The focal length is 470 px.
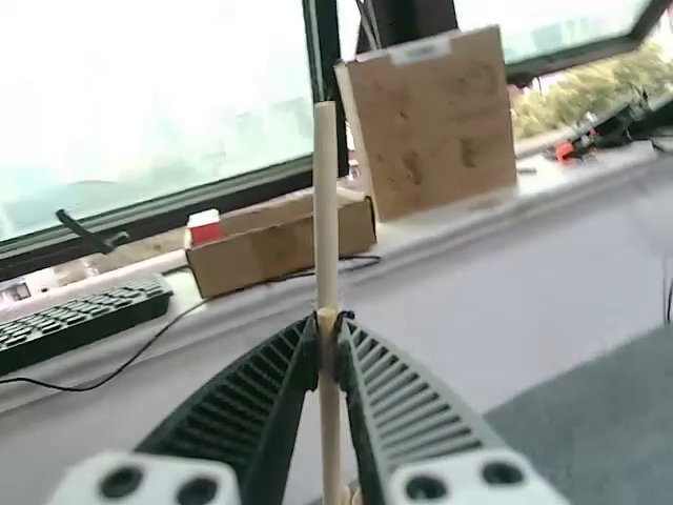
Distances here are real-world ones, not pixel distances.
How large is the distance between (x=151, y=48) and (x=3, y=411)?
49.2 cm

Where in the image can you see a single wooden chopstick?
(327, 209)

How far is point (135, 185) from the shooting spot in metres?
0.708

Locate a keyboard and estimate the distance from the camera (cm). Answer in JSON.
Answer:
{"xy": [74, 317], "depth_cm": 45.3}

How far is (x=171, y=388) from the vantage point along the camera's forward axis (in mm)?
470

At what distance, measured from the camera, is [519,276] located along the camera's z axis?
0.601 meters

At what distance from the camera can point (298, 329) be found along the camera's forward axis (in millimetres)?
132

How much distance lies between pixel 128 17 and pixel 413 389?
27.88 inches

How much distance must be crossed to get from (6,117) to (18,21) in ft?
0.408

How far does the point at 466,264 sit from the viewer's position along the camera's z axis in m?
0.573

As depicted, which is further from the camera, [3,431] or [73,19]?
[73,19]

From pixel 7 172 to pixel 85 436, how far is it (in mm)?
412

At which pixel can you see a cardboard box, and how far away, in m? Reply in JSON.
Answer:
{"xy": [279, 243], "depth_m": 0.462}

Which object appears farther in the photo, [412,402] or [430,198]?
[430,198]

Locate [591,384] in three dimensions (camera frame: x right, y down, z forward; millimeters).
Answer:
(351, 185, 655)

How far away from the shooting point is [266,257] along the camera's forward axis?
459mm

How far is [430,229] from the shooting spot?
21.68 inches

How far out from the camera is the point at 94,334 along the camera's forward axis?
17.04 inches

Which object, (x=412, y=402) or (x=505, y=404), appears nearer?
(x=412, y=402)

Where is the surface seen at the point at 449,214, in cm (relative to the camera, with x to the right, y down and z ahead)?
(13.9, -4.4, 58.3)
